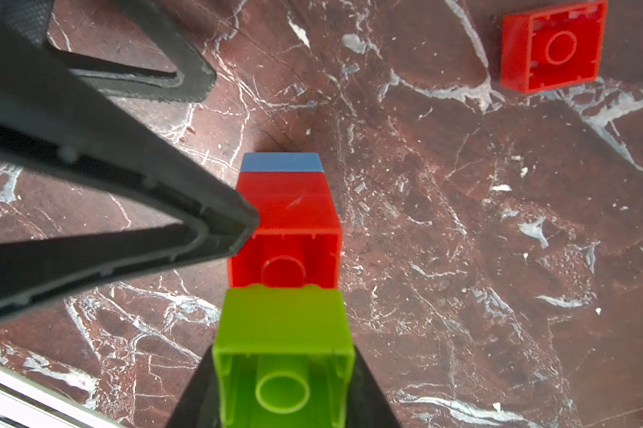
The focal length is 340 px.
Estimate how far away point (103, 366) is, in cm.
24.5
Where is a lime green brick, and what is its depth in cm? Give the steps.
Pixel: (283, 343)
Edge pixels: (215, 366), (352, 367)
Span in the image = √((352 - 215)² + (367 - 366)²) = 137 px
Real span ≈ 3.3 cm
Depth = focal length · real span / span in the image = 340 · 3.3 / 137 = 8.2 cm
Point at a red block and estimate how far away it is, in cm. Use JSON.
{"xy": [551, 38], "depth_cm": 14.8}
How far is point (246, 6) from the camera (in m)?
0.163
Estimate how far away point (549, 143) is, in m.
0.189
